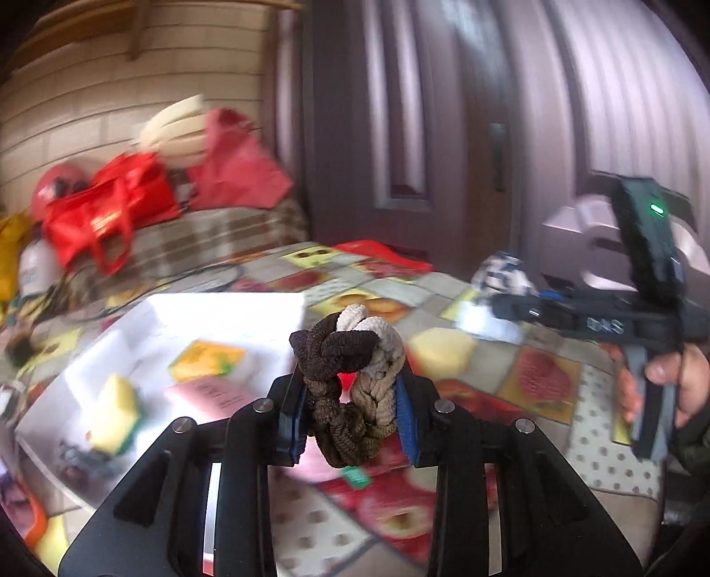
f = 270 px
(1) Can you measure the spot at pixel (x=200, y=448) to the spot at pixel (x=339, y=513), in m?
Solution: 0.115 meters
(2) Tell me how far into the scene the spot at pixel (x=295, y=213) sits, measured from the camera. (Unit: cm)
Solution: 80.5 centimeters
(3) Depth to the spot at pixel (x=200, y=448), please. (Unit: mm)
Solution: 65 millimeters
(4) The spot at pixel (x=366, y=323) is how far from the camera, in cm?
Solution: 9.9 centimeters
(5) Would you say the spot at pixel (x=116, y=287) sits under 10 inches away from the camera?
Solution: No
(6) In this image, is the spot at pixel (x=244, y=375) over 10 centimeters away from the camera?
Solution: Yes
